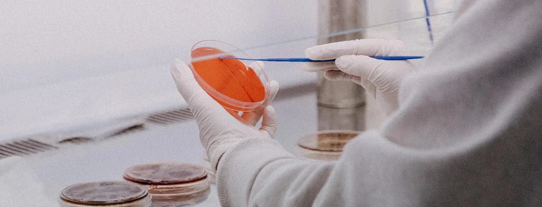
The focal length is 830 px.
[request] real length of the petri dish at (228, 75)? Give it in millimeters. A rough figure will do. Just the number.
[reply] 96
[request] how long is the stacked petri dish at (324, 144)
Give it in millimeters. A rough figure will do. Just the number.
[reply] 79
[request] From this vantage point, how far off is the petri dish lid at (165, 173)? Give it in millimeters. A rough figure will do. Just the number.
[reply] 858
